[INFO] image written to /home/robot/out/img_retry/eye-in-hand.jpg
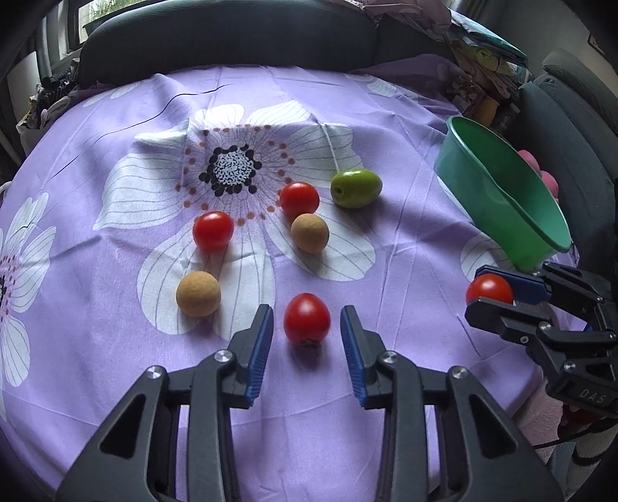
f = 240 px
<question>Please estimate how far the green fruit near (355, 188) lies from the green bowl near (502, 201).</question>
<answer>12.1 cm</answer>
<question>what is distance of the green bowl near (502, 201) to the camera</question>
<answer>13.6 cm</answer>
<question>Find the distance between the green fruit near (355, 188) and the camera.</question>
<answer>17.3 cm</answer>
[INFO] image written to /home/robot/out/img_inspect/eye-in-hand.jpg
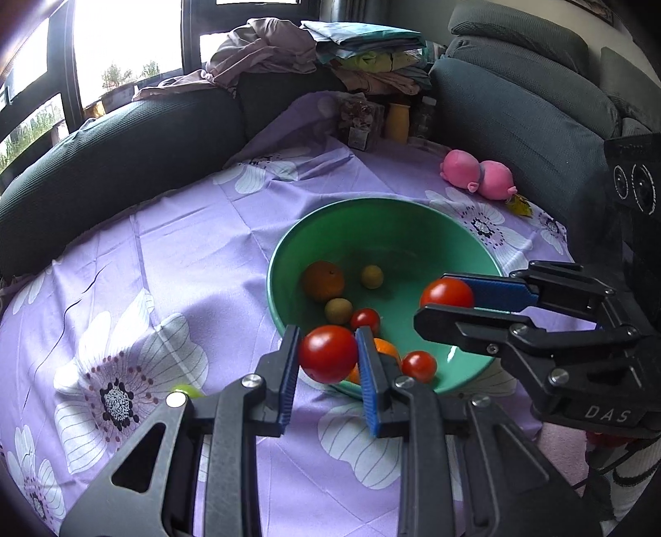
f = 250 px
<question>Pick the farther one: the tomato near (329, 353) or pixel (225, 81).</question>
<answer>pixel (225, 81)</answer>
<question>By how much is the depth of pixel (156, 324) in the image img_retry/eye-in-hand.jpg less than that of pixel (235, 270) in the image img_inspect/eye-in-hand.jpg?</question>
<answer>17.0 cm</answer>
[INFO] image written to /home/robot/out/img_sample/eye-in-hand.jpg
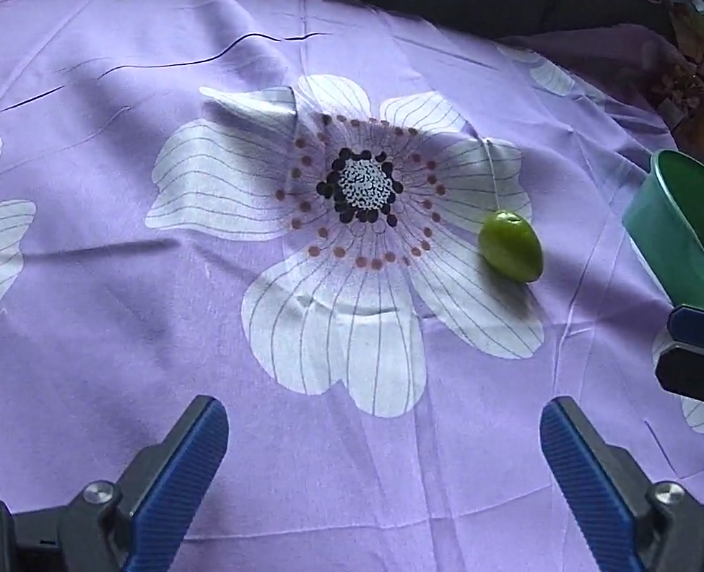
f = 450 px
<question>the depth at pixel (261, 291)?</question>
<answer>18.5 cm</answer>
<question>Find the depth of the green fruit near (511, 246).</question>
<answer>23.3 cm</answer>
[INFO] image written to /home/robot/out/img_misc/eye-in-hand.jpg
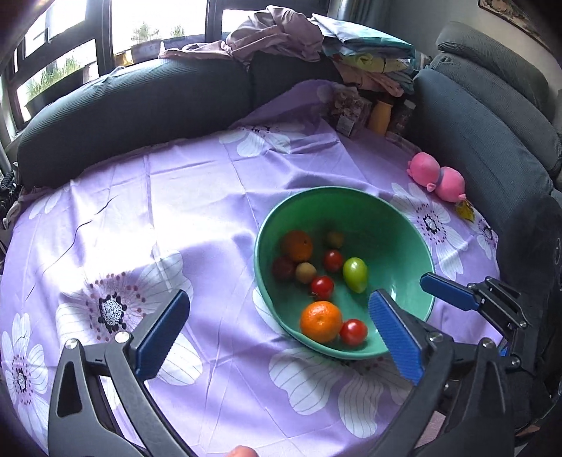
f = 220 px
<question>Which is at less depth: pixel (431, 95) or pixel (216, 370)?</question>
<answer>pixel (216, 370)</answer>
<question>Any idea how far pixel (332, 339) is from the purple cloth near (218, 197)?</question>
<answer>26.3 cm</answer>
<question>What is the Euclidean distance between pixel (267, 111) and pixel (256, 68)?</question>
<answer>13.1 cm</answer>
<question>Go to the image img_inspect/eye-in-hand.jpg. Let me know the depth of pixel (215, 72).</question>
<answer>39.1 cm</answer>
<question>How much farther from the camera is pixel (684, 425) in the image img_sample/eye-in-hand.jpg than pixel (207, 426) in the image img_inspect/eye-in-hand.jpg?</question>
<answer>12.6 cm</answer>
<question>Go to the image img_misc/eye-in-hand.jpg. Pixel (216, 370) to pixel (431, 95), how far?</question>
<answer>89.6 cm</answer>
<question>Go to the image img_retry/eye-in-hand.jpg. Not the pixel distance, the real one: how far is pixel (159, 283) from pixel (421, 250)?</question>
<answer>18.6 cm</answer>
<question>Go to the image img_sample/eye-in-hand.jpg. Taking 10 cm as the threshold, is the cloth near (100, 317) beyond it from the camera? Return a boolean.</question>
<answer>true</answer>
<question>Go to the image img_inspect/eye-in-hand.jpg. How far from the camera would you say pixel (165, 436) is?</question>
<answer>4.6 cm</answer>
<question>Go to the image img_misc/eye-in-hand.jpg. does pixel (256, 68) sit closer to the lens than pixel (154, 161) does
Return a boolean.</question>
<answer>false</answer>
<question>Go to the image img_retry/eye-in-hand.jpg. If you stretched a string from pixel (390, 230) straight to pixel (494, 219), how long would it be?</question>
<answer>9.5 cm</answer>
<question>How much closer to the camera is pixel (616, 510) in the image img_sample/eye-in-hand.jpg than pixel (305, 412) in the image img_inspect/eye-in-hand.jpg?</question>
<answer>9.4 cm</answer>
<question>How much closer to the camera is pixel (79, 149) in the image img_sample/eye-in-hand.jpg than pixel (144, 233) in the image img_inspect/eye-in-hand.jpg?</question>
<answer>11.1 cm</answer>
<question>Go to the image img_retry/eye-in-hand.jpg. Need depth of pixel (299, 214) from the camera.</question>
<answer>16.9 cm</answer>
